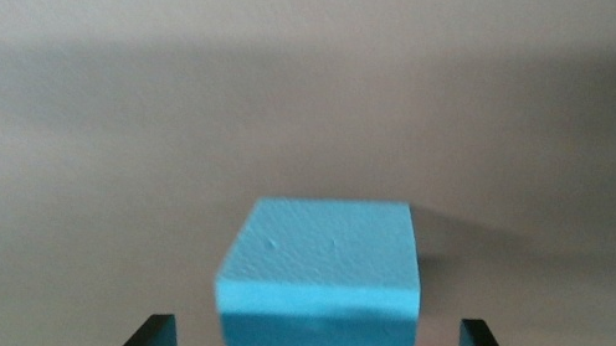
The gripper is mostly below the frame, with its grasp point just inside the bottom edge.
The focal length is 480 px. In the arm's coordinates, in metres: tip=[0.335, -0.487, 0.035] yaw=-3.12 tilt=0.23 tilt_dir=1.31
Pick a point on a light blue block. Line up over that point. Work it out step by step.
Light blue block: at (322, 321)
Going straight down, the gripper lands at: (318, 343)
Offset right in the image ≈ 0.004 m
Offset up in the image ≈ 0.022 m
Image right, in the arm's axes = (cos(yaw), sin(yaw)) = (cos(-3.12), sin(-3.12)) = (-1.000, -0.022)
Image up, in the arm's axes = (-sin(yaw), cos(yaw)) = (0.022, -1.000)
Move = offset right × image right + offset up × image up = 0.004 × (-1.000, -0.022) + 0.022 × (0.022, -1.000) = (-0.004, -0.022) m
New position = tip + move = (0.335, -0.487) + (-0.004, -0.022) = (0.331, -0.509) m
Distance to move = √((-0.004)² + (-0.022)²) = 0.022 m
Lined up to begin with (within 0.02 m)? 0.022 ≥ 0.02, so no
